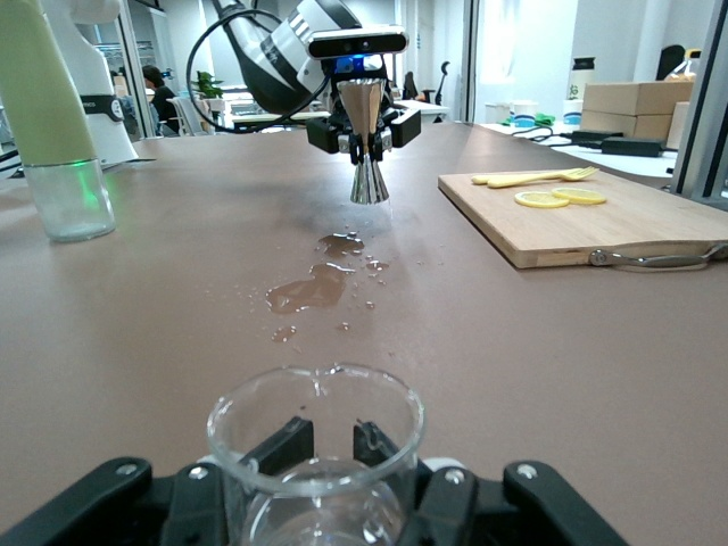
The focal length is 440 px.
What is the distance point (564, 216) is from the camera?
0.44 m

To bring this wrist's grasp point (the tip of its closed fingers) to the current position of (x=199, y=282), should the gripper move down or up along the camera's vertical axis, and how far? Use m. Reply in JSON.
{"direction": "up", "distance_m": 0.053}

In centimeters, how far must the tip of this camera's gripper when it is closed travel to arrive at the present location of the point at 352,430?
0.7

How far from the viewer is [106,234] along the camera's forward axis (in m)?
0.50

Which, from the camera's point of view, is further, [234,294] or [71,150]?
[71,150]

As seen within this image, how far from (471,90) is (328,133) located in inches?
51.28

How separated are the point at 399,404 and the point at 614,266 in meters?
0.27

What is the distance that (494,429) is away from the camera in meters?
0.20

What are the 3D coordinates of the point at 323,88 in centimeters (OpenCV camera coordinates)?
(-5.1, -22.2, 52.0)

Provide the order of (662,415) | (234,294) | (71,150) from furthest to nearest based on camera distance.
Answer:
(71,150) → (234,294) → (662,415)

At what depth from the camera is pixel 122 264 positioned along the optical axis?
411 mm

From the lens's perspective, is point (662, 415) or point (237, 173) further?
point (237, 173)

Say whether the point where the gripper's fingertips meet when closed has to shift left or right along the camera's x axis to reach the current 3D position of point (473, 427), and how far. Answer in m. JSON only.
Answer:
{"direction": "right", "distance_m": 0.059}

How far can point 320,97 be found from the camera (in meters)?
0.53

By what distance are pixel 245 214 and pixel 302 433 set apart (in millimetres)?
452

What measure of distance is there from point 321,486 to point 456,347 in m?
0.16

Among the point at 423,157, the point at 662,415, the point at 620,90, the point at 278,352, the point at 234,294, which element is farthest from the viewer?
the point at 620,90

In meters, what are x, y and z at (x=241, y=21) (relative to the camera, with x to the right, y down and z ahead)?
(-0.157, -0.319, 0.549)

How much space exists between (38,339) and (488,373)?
28.8 centimetres

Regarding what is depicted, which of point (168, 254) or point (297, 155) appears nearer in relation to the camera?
point (168, 254)

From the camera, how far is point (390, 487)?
0.359 ft

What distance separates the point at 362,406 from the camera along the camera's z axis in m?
0.18

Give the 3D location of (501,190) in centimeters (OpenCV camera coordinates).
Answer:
(16.7, -10.5, 54.8)

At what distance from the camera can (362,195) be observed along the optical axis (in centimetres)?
48.2

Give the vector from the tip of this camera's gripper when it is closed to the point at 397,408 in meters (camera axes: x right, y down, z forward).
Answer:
(0.024, -0.004, 0.019)

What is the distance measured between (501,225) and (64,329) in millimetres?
366

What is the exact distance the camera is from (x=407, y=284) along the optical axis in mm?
344
